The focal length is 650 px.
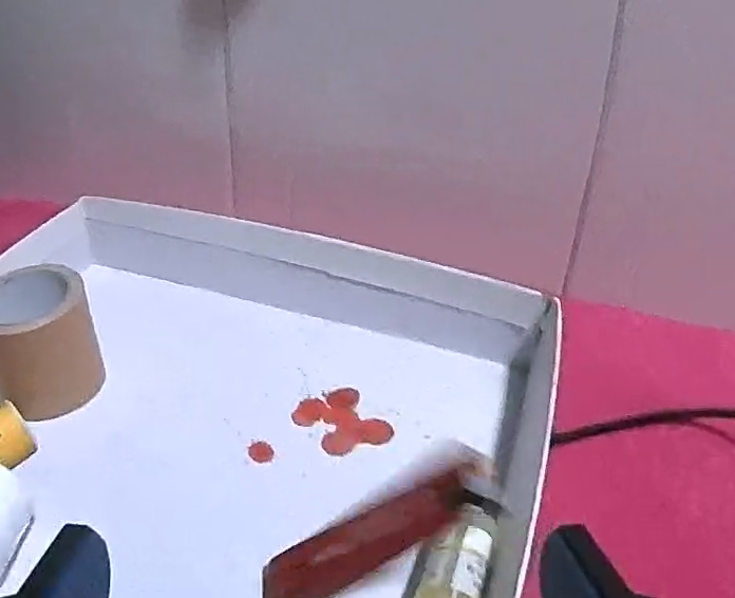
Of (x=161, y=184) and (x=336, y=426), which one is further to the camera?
(x=161, y=184)

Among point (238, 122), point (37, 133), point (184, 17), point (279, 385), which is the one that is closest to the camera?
point (279, 385)

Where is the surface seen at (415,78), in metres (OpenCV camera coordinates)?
(0.025, -0.111, 0.315)

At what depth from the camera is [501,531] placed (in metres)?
0.206

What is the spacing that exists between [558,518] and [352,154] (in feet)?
0.696

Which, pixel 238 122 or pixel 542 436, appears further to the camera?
pixel 238 122

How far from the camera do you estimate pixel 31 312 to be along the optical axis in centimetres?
25.0

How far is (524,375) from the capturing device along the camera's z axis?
0.958 feet

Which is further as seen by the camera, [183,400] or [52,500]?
[183,400]

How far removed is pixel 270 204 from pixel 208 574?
0.227m

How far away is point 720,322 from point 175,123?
0.336 meters

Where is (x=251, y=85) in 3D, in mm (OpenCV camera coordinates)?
(-61, -116, 334)

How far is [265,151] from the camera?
0.355 meters

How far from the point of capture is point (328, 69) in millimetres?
321

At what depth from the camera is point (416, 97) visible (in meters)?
0.320

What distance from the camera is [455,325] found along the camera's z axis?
0.297 meters

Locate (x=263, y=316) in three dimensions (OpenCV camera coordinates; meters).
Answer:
(-0.051, 0.008, 0.316)

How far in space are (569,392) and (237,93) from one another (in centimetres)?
23.1

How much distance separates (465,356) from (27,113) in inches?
12.24

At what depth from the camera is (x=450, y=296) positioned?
292mm

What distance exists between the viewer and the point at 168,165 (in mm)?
372

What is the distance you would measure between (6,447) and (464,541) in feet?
0.574

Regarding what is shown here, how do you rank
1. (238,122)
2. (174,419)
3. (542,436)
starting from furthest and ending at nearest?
1. (238,122)
2. (174,419)
3. (542,436)
